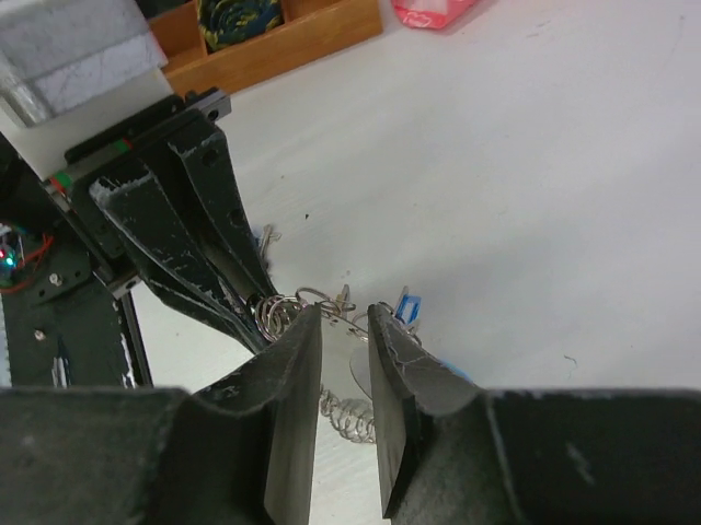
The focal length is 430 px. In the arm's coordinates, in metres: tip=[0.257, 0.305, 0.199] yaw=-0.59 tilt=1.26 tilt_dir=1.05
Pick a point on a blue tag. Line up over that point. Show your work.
Blue tag: pixel (410, 303)
Going straight down, the gripper lands at: (398, 373)
Error right in the image ≈ 0.013 m
Error up in the image ≈ 0.053 m
Image right, in the arm's axes = (cos(yaw), sin(yaw)) = (cos(-0.59), sin(-0.59)) = (0.831, -0.556)
Image up, in the arm's axes = (-sin(yaw), cos(yaw)) = (0.556, 0.831)
Move = error right × image right + error up × image up = 0.013 × (0.831, -0.556) + 0.053 × (0.556, 0.831) = (0.040, 0.037) m
Goal = tip + move = (0.257, 0.305) + (0.040, 0.037) = (0.297, 0.342) m
Length of the move = √(0.040² + 0.037²) = 0.054 m
Lined up before the move (within 0.02 m)? 0.054 ≥ 0.02, so no
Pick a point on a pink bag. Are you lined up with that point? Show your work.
Pink bag: pixel (436, 15)
Going straight down, the gripper lands at: (398, 373)
Error right in the image ≈ 0.056 m
Error up in the image ≈ 0.339 m
Image right, in the arm's axes = (cos(yaw), sin(yaw)) = (cos(-0.59), sin(-0.59)) = (0.831, -0.556)
Image up, in the arm's axes = (-sin(yaw), cos(yaw)) = (0.556, 0.831)
Move = error right × image right + error up × image up = 0.056 × (0.831, -0.556) + 0.339 × (0.556, 0.831) = (0.235, 0.251) m
Goal = tip + move = (0.257, 0.305) + (0.235, 0.251) = (0.492, 0.556) m
Length of the move = √(0.235² + 0.251²) = 0.344 m
Lined up (within 0.02 m)? 0.344 ≥ 0.02, so no
